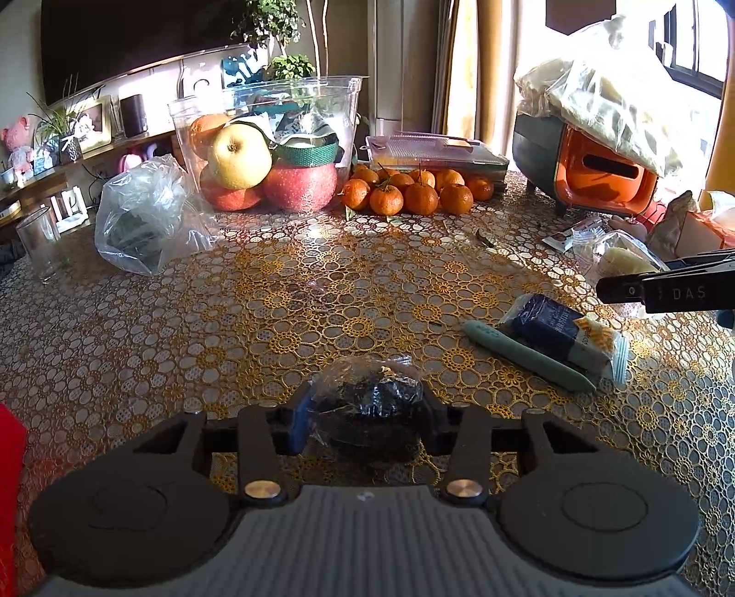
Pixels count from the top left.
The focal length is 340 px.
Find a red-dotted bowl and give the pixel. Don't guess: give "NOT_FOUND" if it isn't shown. NOT_FOUND
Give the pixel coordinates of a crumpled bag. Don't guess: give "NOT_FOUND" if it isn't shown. (142, 220)
